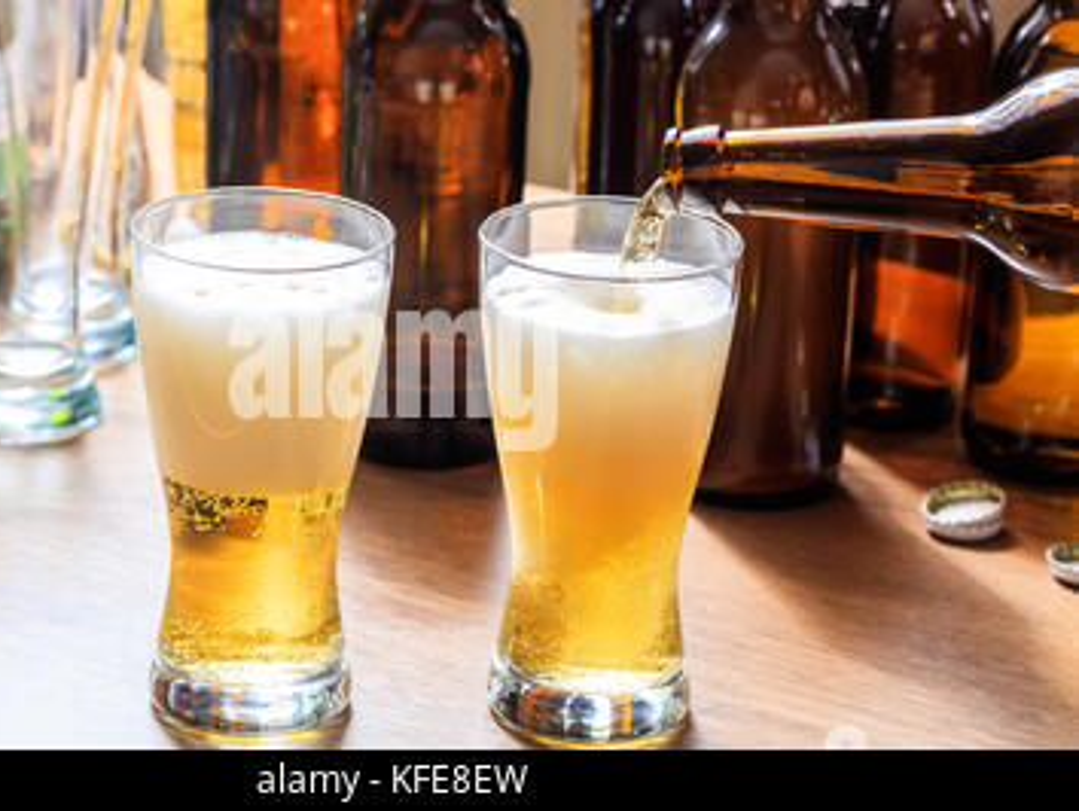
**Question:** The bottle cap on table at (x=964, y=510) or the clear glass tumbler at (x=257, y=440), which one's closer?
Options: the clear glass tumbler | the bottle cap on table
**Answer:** the clear glass tumbler

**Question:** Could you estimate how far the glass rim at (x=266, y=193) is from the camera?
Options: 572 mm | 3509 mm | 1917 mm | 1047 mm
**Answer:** 1047 mm

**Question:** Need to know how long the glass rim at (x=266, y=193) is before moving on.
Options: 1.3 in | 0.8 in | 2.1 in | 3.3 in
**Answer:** 3.3 in

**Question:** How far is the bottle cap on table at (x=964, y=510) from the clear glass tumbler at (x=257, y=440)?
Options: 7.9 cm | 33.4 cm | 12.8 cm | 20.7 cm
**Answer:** 33.4 cm

